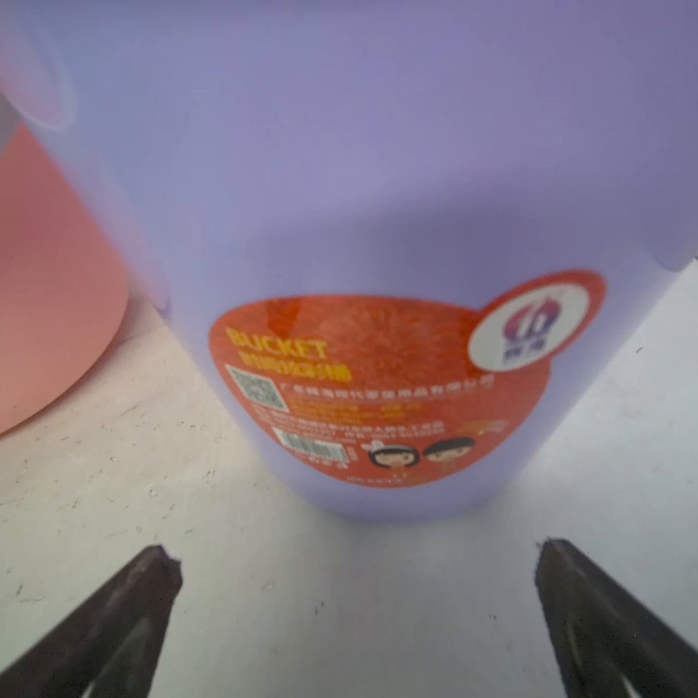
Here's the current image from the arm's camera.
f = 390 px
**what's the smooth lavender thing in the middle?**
it's a plastic bucket with a sticker on it.

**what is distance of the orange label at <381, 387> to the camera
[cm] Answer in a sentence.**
I'd estimate 7.8 centimetres.

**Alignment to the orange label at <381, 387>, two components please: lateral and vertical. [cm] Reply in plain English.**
0.5 centimetres to the right and 4.6 centimetres up to line up with the orange label at <381, 387>.

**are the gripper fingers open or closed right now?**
they're open

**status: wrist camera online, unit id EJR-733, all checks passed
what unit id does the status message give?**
the unit id is EJR-733.

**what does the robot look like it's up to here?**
probably reaching for a container

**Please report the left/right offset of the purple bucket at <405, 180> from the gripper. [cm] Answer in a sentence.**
It's 0.6 centimetres to the right.

